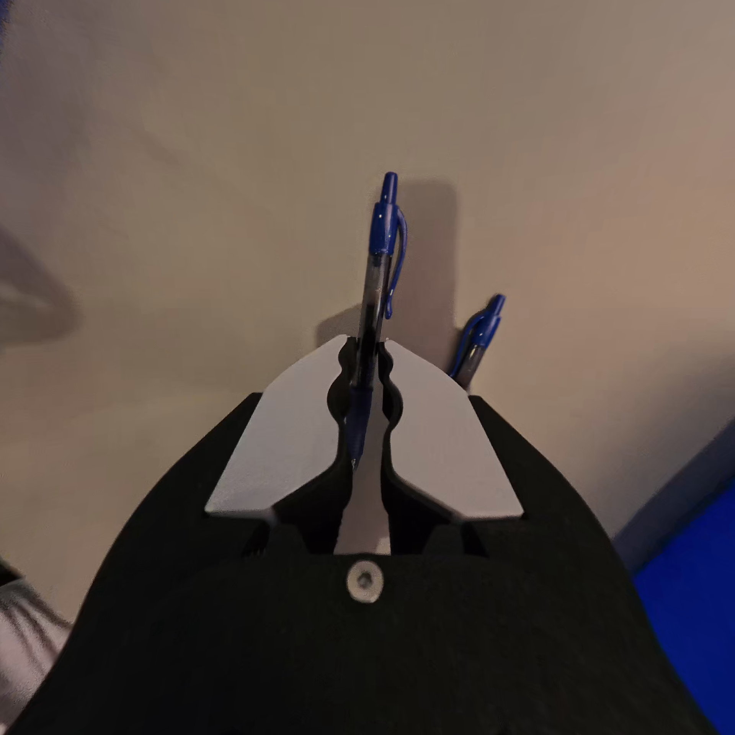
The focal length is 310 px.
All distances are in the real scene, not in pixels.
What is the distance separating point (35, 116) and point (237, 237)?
0.505ft

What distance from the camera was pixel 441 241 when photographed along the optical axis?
0.171m

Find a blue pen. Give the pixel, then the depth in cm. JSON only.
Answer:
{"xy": [378, 274], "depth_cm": 13.2}

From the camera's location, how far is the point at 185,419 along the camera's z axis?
216 millimetres

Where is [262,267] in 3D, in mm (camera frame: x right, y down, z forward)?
(-64, -61, 190)

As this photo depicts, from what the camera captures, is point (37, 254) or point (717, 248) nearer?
point (717, 248)

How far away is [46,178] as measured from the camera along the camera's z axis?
0.202m

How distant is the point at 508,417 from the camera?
7.14 inches

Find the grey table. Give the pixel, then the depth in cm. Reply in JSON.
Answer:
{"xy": [199, 199], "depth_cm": 18.8}

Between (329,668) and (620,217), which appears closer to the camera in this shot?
(329,668)

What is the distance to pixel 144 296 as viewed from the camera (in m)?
0.206

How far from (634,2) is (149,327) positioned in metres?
0.311

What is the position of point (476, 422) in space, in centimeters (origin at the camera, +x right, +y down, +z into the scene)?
(3.0, 1.5, 8.5)

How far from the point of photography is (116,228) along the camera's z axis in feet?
0.657

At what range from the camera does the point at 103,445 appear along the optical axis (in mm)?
231

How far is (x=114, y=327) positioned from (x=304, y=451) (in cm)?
21.6

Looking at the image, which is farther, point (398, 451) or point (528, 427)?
point (528, 427)

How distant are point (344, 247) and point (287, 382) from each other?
0.112 m

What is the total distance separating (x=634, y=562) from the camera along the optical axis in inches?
7.17
